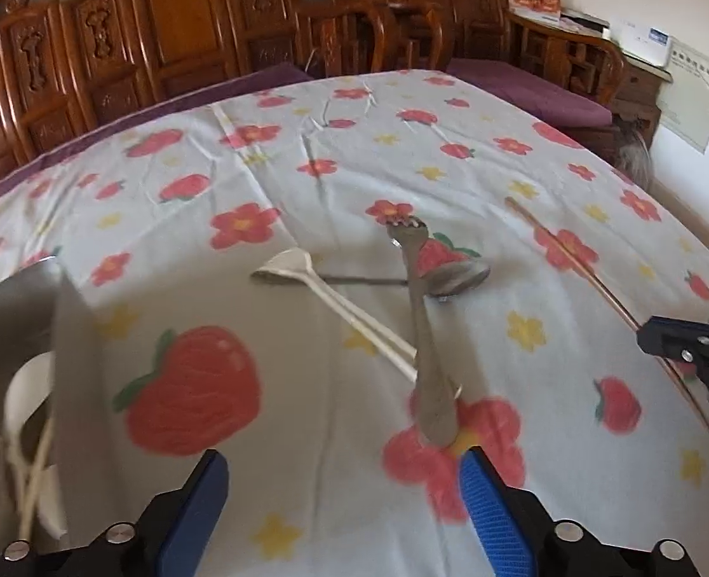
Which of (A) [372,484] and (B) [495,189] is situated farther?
(B) [495,189]

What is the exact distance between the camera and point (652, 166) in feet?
4.256

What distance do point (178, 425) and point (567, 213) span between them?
33.0 centimetres

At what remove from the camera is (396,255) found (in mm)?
254

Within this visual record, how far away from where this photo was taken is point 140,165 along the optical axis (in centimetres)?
38.3

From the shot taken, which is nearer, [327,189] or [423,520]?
[423,520]

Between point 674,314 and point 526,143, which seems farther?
point 526,143

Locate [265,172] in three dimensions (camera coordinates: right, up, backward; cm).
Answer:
(-7.9, 10.7, -33.9)

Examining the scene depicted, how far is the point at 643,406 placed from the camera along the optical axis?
172 millimetres

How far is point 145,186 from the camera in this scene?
0.342 m

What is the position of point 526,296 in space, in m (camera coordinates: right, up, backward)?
(0.108, -0.002, -0.229)

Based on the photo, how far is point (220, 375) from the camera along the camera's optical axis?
19.1 cm

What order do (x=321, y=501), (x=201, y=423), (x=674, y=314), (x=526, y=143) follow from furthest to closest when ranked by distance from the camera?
(x=526, y=143) → (x=674, y=314) → (x=201, y=423) → (x=321, y=501)

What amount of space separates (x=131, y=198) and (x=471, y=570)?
39.0cm

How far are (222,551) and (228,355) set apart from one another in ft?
0.335

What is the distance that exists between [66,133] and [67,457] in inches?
47.16

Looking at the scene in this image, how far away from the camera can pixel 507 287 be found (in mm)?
234

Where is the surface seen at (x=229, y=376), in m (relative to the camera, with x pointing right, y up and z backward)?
(-0.065, -0.044, -0.190)

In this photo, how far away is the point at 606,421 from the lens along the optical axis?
0.550ft

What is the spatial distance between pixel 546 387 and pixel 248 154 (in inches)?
13.18

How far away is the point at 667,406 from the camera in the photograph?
0.171 meters

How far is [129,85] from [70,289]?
1.057m

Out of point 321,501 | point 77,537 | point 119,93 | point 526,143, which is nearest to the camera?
point 77,537
